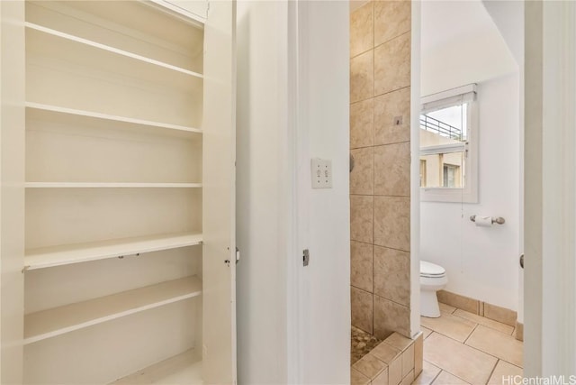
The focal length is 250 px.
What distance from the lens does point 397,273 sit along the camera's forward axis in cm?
163

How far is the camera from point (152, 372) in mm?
1285

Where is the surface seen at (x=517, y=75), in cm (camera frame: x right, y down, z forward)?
(187, -95, 201)

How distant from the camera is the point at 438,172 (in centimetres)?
255

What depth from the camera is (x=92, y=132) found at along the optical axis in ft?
3.95

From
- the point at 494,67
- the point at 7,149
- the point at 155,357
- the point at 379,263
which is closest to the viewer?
the point at 7,149

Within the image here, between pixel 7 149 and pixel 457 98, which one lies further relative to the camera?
pixel 457 98

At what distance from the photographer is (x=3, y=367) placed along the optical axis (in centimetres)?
69

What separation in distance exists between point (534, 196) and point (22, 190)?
138 cm

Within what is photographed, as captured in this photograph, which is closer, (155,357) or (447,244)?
(155,357)

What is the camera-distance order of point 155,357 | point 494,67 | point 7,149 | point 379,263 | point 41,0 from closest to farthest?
point 7,149, point 41,0, point 155,357, point 379,263, point 494,67

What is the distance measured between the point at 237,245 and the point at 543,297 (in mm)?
989

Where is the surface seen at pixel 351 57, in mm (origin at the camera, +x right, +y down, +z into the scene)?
(494, -1052, 1926)

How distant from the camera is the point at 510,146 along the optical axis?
205cm

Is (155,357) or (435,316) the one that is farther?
(435,316)

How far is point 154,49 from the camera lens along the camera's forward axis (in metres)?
1.36

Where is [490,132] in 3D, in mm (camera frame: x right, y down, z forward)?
(1787, -531, 2176)

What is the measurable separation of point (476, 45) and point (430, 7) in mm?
620

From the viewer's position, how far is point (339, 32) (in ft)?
3.28

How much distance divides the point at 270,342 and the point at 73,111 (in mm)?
1188

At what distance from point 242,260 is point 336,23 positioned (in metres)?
1.06

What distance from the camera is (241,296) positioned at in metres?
1.11

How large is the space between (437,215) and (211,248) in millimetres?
2355
